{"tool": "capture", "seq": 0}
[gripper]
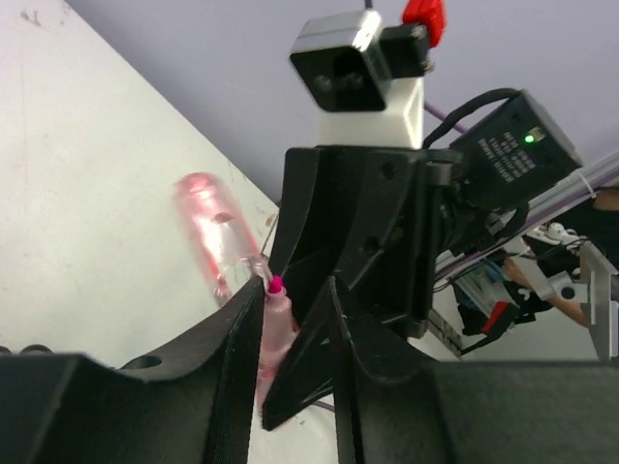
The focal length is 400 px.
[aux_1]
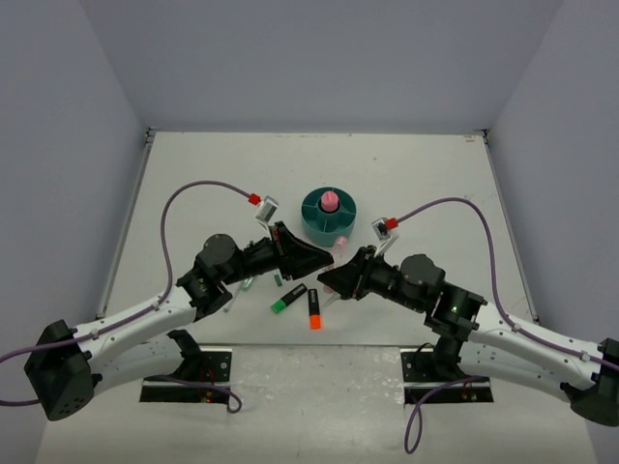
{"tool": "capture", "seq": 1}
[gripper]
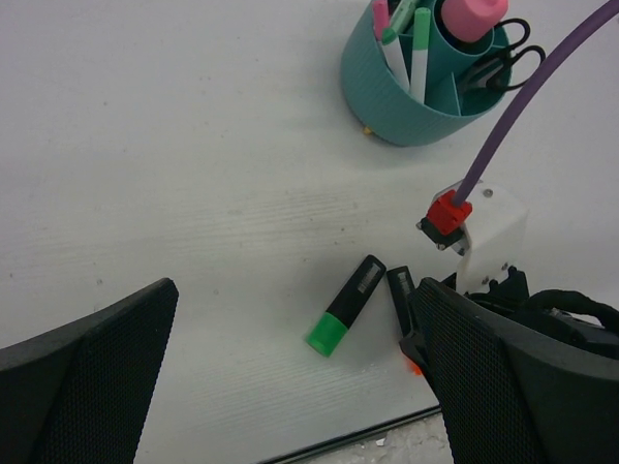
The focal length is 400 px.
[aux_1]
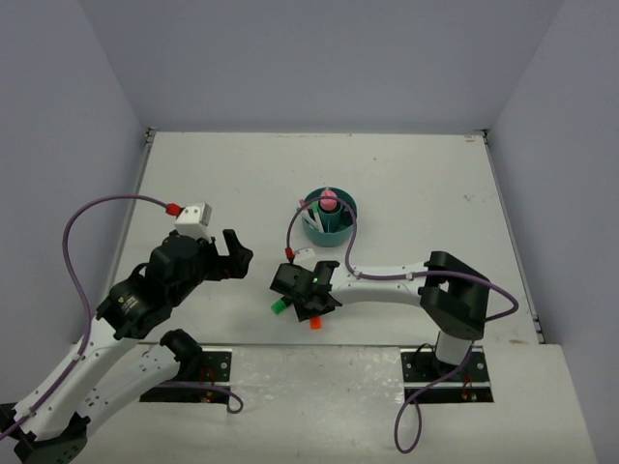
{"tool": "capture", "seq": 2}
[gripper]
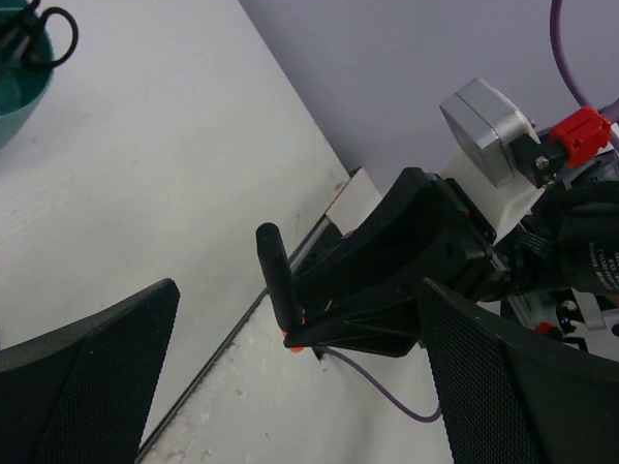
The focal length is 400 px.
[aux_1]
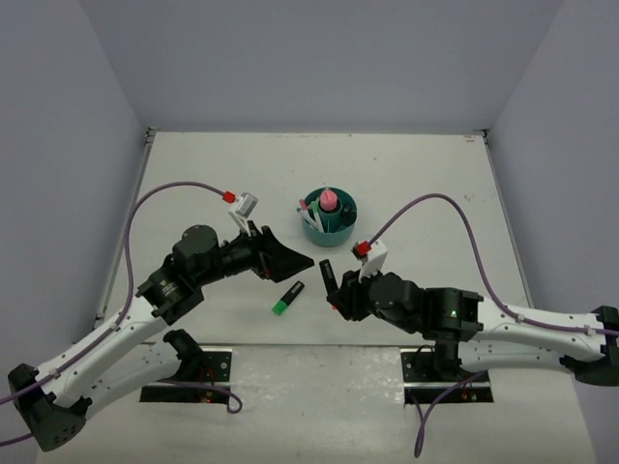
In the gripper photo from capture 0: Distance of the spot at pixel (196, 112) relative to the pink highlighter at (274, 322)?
About 63.2 centimeters
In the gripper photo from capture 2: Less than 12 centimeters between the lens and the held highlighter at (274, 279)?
No
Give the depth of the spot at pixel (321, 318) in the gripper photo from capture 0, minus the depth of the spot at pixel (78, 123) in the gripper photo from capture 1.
-17.6 centimeters
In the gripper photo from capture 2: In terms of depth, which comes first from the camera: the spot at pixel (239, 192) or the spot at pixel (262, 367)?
The spot at pixel (262, 367)
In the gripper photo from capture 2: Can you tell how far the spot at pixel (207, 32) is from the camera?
About 60.2 centimeters
